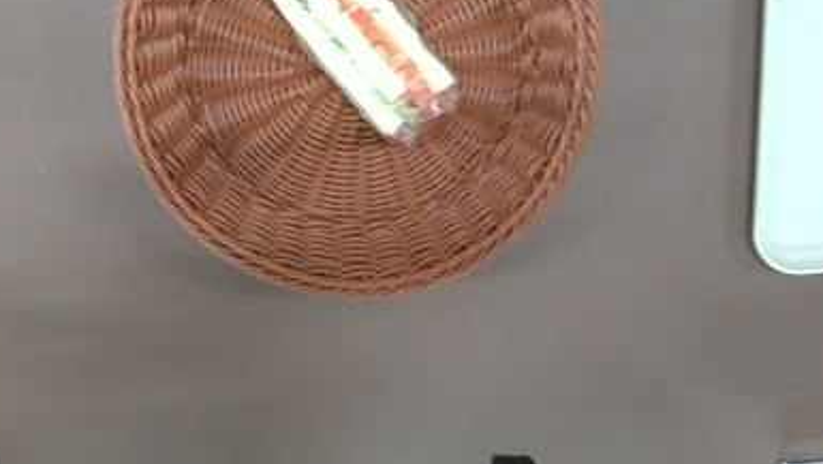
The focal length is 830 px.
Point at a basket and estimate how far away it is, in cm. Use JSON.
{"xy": [253, 148], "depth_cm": 55.9}
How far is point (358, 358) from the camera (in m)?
0.614
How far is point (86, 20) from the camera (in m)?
0.550
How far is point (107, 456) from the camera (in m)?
0.647
